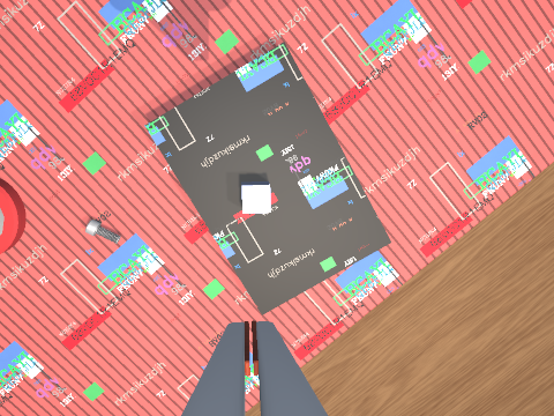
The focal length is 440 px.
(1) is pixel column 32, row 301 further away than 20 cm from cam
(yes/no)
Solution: yes
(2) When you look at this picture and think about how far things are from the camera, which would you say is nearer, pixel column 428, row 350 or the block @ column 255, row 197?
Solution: block @ column 255, row 197
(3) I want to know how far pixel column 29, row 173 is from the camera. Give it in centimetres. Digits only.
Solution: 44.6
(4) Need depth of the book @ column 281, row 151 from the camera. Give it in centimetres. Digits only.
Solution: 43.1
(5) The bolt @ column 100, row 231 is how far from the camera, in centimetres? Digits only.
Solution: 45.2
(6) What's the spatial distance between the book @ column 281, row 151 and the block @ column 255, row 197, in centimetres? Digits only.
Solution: 5.5
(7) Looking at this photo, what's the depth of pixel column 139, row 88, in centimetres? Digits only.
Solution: 44.0
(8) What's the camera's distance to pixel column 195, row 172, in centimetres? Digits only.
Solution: 42.8
